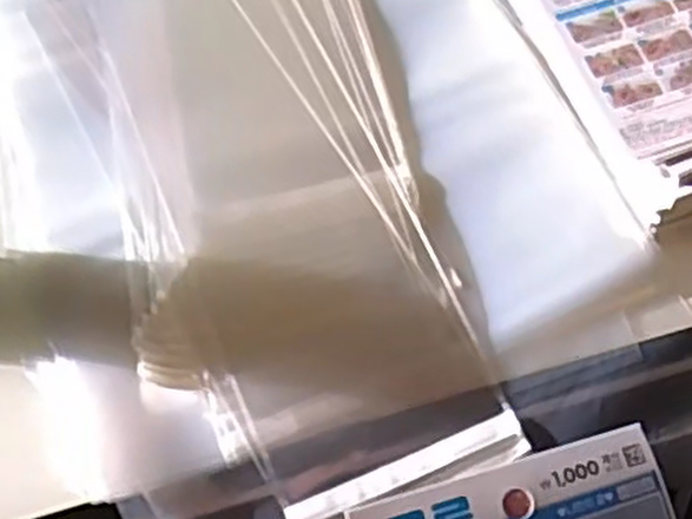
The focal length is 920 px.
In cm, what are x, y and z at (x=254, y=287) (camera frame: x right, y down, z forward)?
(-4.4, 1.7, 50.9)

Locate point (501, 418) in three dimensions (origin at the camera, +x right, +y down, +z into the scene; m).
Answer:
(0.079, 0.080, 0.452)

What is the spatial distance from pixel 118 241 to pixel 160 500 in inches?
6.22

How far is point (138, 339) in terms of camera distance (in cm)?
50.0

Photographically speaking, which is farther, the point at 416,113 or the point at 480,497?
the point at 416,113

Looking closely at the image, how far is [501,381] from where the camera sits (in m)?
0.459

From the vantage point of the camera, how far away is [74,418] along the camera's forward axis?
19.19 inches

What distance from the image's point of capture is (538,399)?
45.4 cm

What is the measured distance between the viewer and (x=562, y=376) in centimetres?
45.7

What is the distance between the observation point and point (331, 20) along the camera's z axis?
621 mm

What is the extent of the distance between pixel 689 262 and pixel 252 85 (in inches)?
11.01

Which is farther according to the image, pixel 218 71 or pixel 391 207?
pixel 218 71

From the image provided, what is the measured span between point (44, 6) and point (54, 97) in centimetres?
9.3

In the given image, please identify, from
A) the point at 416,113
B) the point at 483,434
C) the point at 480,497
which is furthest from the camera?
the point at 416,113

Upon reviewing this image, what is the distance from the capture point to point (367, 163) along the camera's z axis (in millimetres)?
540

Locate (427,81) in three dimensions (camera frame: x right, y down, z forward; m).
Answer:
(0.054, -0.108, 0.585)

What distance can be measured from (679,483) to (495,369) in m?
0.349

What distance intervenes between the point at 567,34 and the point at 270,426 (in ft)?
0.900

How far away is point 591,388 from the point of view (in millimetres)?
452

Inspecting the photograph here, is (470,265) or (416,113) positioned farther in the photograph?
(416,113)

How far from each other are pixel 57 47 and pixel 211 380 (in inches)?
10.95

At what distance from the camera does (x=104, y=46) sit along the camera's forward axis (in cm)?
64.8

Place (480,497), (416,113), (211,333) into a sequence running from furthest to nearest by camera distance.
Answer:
(416,113) > (211,333) > (480,497)
